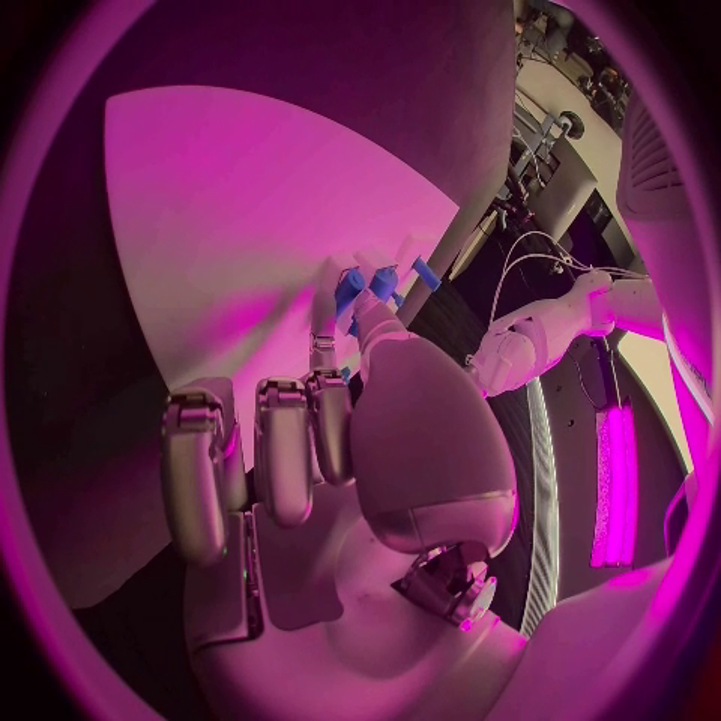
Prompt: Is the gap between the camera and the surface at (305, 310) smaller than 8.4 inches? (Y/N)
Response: Y.

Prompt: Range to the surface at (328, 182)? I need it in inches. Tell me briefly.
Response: Its depth is about 3.4 inches.

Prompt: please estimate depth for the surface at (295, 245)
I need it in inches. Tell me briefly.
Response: The depth is 3.9 inches.

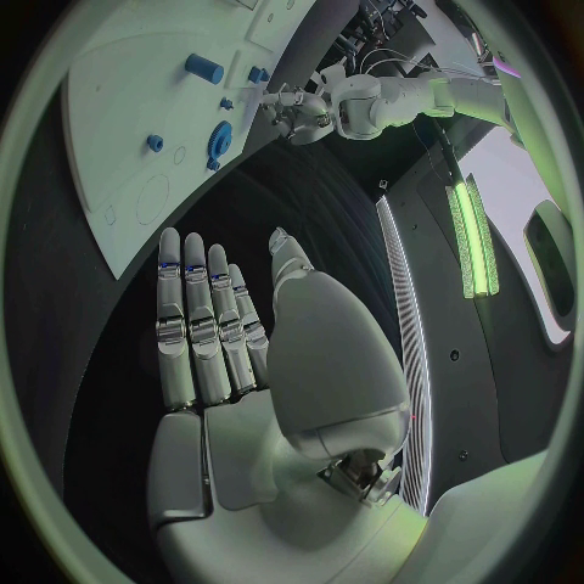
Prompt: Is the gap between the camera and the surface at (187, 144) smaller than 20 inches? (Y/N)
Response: Y.

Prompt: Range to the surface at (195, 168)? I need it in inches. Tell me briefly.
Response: Its depth is about 10.6 inches.

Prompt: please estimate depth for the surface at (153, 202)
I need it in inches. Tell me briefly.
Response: The depth is 7.9 inches.

